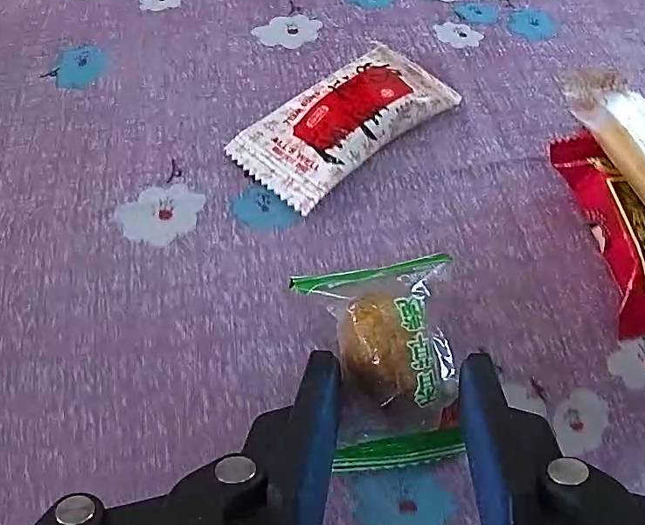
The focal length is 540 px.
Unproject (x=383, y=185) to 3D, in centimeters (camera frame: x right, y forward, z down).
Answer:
(1.8, 16.3, -2.3)

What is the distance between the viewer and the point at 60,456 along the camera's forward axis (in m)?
0.119

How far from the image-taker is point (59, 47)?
7.72 inches

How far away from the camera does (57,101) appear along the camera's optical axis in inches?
7.09

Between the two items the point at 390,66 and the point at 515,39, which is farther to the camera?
the point at 515,39

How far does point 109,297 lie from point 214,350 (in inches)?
1.36

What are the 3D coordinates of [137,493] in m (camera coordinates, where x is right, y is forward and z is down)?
(-0.046, 0.116, 0.056)

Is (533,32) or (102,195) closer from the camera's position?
(102,195)

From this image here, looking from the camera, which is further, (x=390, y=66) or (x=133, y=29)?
(x=133, y=29)

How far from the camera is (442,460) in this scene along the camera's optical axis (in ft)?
0.398

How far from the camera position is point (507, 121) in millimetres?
179

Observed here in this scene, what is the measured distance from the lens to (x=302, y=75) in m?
0.189

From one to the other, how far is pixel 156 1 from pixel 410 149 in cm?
13.7

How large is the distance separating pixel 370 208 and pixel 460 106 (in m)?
0.058

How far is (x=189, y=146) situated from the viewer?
170 mm

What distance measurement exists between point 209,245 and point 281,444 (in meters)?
0.074

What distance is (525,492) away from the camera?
0.073 m

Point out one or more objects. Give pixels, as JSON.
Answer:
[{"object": "clear cookie packet", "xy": [397, 346]}]
